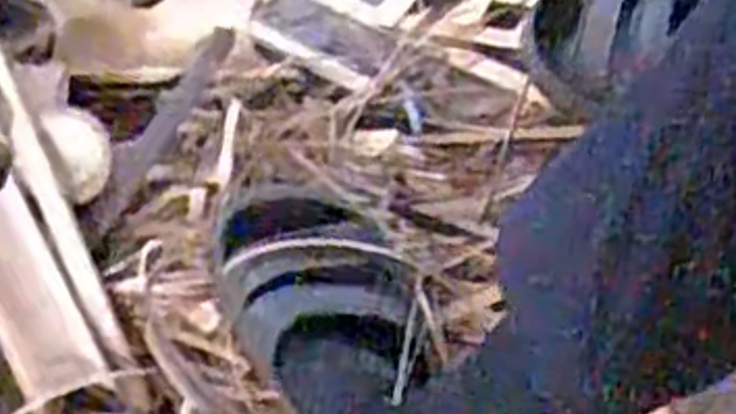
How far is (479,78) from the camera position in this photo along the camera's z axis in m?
0.930

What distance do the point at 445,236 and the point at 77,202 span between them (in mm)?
231

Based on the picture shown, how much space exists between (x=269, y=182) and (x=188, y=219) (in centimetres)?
5.9

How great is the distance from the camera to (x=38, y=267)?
0.768 meters

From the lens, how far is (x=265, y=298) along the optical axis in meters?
0.729

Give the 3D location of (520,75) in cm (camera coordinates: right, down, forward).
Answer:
(11.3, -9.6, 92.8)

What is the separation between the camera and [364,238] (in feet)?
2.560

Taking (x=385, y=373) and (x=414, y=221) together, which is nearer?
(x=385, y=373)

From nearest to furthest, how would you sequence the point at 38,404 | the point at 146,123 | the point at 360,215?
the point at 38,404 < the point at 360,215 < the point at 146,123

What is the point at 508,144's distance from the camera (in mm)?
897

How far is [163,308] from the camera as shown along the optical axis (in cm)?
78.3

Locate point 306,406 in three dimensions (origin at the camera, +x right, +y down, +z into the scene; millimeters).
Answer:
(-35, 113, 727)

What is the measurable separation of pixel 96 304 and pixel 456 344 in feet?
0.711

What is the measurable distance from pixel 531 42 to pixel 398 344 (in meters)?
0.305

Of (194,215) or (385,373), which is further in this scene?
(194,215)

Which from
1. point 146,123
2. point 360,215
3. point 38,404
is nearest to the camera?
point 38,404

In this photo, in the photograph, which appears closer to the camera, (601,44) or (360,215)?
(360,215)

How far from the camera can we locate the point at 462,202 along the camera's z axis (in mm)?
842

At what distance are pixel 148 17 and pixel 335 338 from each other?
0.331m

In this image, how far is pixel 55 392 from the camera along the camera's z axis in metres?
0.743

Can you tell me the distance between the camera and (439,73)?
935 mm

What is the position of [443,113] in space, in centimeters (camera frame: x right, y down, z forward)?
(5.5, -6.7, 90.9)

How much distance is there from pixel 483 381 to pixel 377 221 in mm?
131
